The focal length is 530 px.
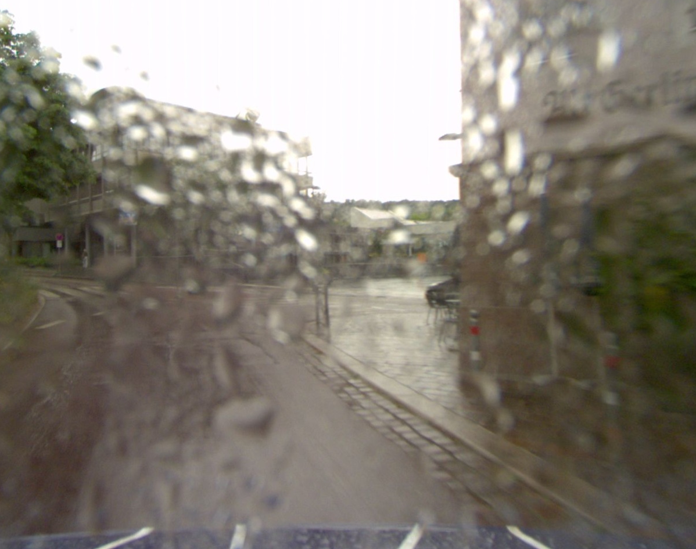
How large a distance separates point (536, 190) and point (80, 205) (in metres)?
45.9

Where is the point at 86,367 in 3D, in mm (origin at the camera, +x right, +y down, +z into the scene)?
(-4239, 1514, 7883)

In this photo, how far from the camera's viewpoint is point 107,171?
41.0 metres

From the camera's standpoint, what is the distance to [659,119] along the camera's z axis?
20.4 feet

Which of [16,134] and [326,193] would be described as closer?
[16,134]

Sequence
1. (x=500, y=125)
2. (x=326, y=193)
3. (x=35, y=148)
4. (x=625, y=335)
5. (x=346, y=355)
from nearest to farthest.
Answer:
(x=625, y=335) → (x=500, y=125) → (x=346, y=355) → (x=35, y=148) → (x=326, y=193)

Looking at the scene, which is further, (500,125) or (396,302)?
(396,302)

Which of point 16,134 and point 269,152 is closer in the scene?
point 16,134

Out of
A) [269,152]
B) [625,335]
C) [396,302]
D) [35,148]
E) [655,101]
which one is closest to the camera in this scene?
[625,335]

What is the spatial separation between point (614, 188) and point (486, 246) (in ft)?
4.65

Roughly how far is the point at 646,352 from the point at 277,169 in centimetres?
5051

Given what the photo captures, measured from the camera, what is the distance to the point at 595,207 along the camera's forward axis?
6413 mm

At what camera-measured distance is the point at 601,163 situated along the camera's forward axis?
6.31 metres

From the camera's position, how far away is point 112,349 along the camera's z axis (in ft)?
31.3

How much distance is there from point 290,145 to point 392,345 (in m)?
45.9

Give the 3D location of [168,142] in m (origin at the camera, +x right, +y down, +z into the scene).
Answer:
(-16.63, -12.03, 45.71)

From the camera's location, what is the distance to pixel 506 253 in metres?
6.84

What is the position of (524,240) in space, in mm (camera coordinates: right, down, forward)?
(1947, -404, 6735)

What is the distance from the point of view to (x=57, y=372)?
24.4 ft

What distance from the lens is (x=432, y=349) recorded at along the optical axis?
9.66 metres

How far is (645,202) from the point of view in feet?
20.2

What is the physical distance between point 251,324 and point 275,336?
2703 millimetres

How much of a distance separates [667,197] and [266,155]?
50294 millimetres
